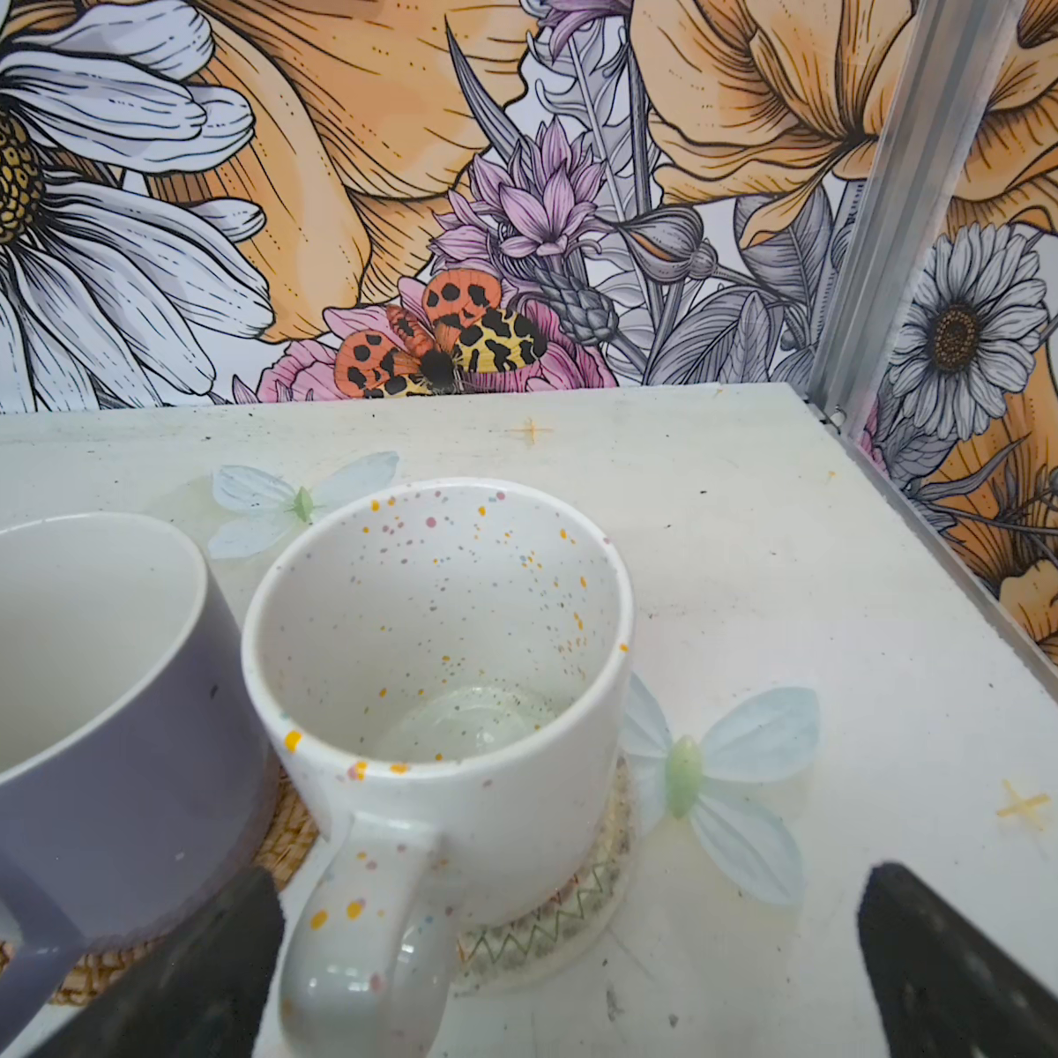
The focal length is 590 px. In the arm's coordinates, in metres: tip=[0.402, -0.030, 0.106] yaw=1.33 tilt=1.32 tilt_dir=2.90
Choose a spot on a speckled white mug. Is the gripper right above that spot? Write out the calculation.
Speckled white mug: pixel (439, 659)
Spot straight below the gripper: (569, 1049)
Gap right in the picture ≈ -0.047 m
Gap up in the picture ≈ 0.096 m
Picture right, in the arm's axes = (cos(yaw), sin(yaw)) = (cos(1.33), sin(1.33)) = (0.238, 0.971)
Picture up, in the arm's axes = (-sin(yaw), cos(yaw)) = (-0.971, 0.238)
Move = gap right × picture right + gap up × picture up = -0.047 × (0.238, 0.971) + 0.096 × (-0.971, 0.238) = (-0.104, -0.023) m
Goal = tip + move = (0.402, -0.030) + (-0.104, -0.023) = (0.298, -0.053) m
Length of the move = √((-0.104)² + (-0.023)²) = 0.107 m
Lined up (within 0.02 m)? 0.107 ≥ 0.02, so no
